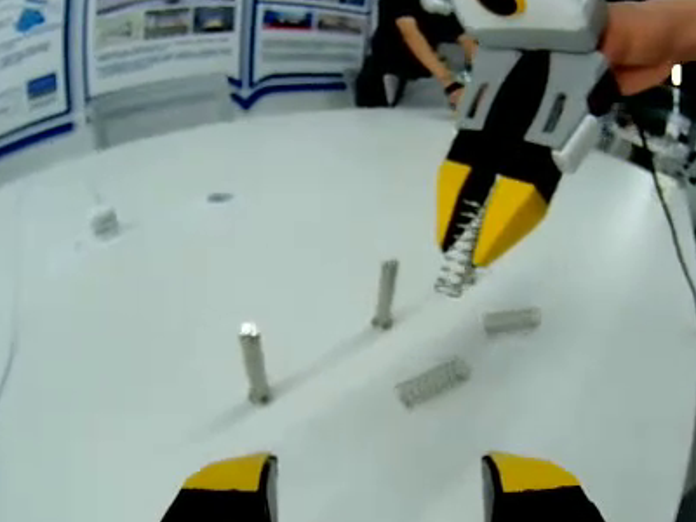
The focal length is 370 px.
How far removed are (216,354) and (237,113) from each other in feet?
7.32

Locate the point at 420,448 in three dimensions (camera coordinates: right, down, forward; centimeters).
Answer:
(4.2, 11.1, 19.6)

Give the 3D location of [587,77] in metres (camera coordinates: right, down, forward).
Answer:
(0.115, -0.094, 0.138)

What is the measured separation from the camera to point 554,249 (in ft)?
1.41

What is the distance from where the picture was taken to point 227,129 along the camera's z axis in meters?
0.93

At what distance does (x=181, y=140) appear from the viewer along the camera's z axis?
82.9 centimetres

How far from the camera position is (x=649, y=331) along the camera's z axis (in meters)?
0.29

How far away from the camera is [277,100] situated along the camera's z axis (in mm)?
2282

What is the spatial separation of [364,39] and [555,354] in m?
2.81

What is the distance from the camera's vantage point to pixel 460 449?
19.4 cm

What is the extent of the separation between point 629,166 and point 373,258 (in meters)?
1.51

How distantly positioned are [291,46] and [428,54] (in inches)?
48.19

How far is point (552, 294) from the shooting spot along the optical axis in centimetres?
34.1

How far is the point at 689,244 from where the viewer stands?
53.2 centimetres

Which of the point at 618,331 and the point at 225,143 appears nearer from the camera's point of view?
the point at 618,331

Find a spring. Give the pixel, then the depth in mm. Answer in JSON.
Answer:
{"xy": [458, 253], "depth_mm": 185}

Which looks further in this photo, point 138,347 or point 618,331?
point 618,331

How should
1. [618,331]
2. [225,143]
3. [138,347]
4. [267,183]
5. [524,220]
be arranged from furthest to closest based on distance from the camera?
[225,143] → [267,183] → [618,331] → [138,347] → [524,220]
